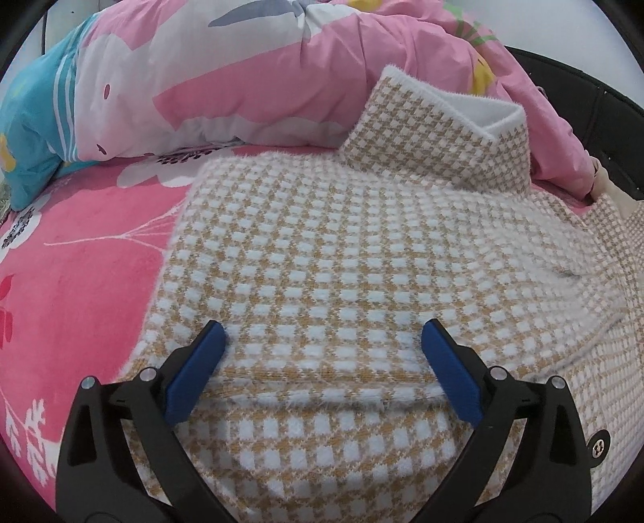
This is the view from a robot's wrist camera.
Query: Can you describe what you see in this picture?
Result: A tan and white checked sweater lies on pink floral bedding beside a bunched-up pink, white and blue cover, with two black gripper fingers with blue pads in front.
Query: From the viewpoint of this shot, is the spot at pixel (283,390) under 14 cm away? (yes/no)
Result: yes
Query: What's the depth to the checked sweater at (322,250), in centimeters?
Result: 14.5 cm, roughly.
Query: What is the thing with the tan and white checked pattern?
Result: A high-necked sweater
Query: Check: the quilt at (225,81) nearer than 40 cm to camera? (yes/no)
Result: yes
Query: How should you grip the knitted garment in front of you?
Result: Gently, without snagging the knit
